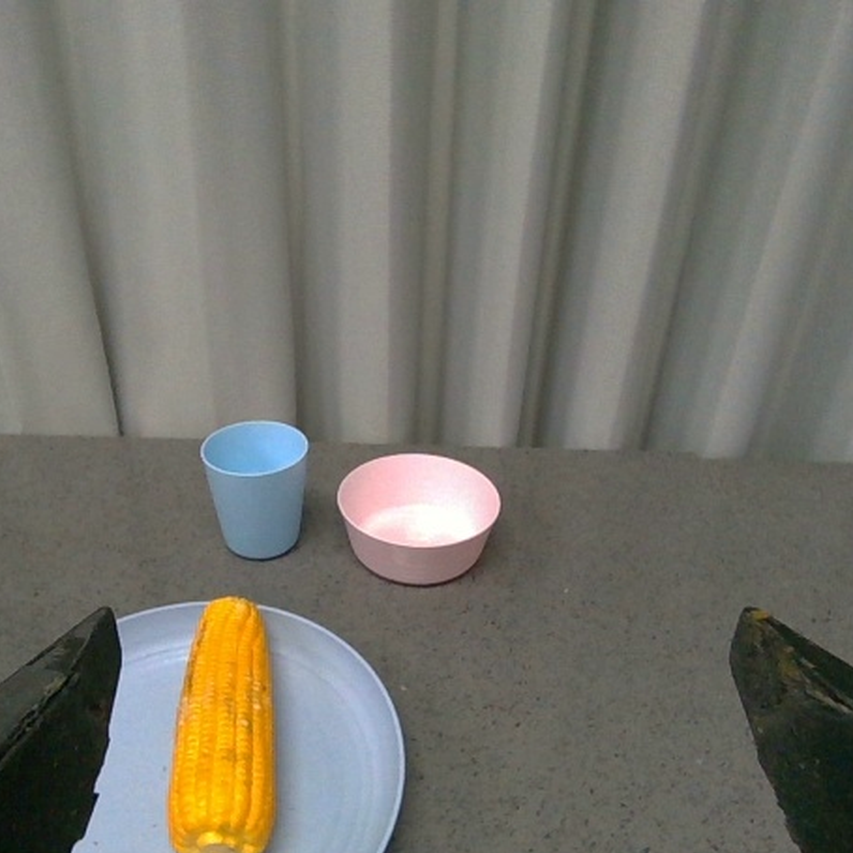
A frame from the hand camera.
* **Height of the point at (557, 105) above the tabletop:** 29.4 centimetres
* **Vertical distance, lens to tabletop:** 35.1 centimetres
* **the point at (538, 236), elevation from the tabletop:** 19.3 centimetres
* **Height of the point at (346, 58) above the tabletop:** 32.7 centimetres
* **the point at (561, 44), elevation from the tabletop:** 33.6 centimetres
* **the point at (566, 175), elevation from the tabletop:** 23.9 centimetres
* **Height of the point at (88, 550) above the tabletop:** 0.0 centimetres
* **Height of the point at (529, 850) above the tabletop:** 0.0 centimetres
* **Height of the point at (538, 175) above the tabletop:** 24.3 centimetres
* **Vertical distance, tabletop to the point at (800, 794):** 27.4 centimetres
